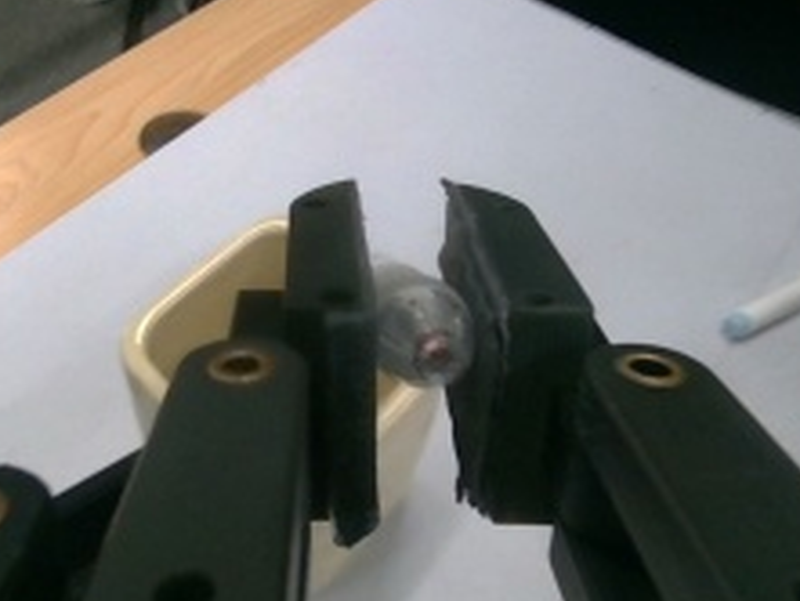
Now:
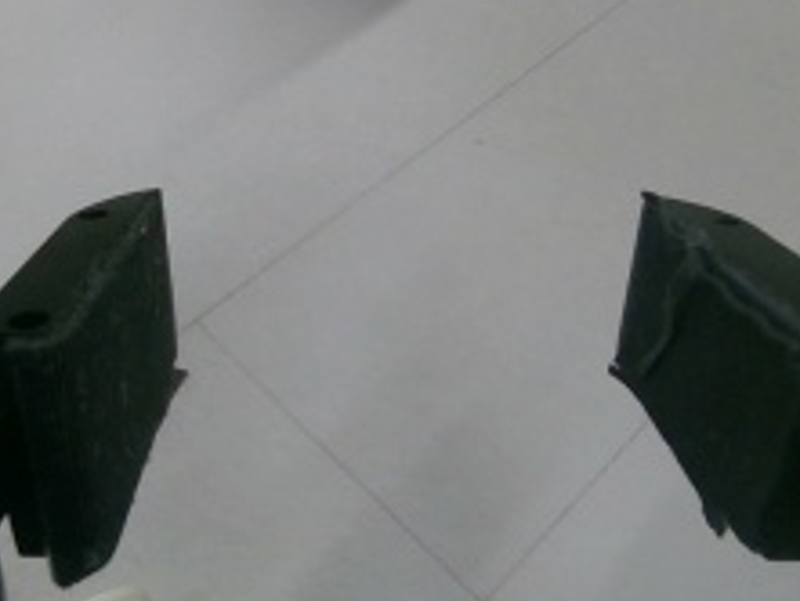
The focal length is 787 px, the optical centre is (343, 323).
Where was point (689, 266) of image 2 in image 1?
on the gripper
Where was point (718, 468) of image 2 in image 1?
on the gripper
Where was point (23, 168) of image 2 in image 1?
out of view
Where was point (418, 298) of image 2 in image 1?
out of view
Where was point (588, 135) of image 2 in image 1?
out of view
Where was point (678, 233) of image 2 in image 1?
on the gripper
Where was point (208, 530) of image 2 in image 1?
out of view
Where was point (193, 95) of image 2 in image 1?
out of view
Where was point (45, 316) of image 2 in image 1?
on the gripper
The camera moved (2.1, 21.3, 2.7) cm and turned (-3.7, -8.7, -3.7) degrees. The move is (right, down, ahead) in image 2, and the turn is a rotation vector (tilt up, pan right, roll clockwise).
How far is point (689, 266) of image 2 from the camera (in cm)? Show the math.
Match in image 1: it moves with the camera, so can't triangulate
Estimated depth ≈ 9.5 cm
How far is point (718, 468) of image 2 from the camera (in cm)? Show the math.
Match in image 1: it moves with the camera, so can't triangulate
Estimated depth ≈ 9.0 cm
